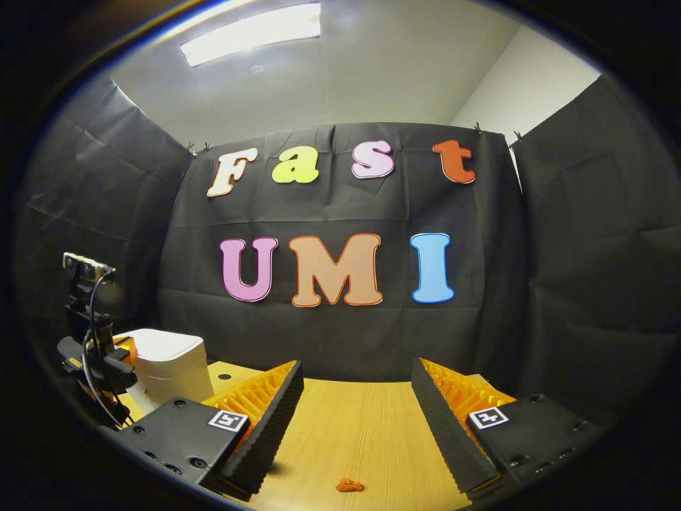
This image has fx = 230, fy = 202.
Prompt: The spot at pixel 212,191 is it farther from camera than the bare worktop at 357,426? Write 1 for yes and 0 for no.
Response: 1

Prompt: The spot at pixel 181,133 is it farther from camera than the spot at pixel 255,203? Write 1 for yes and 0 for no.
Response: 1

Prompt: The spot at pixel 277,209 is it farther from camera than the spot at pixel 492,226? Write 1 for yes and 0 for no.
Response: 1

Prompt: What is the distance between the camera and the spot at pixel 263,209 (m)?
Response: 0.987 meters

Prompt: If I'm looking through this camera, how far away is the spot at pixel 522,326 (m)?
Response: 0.708 meters

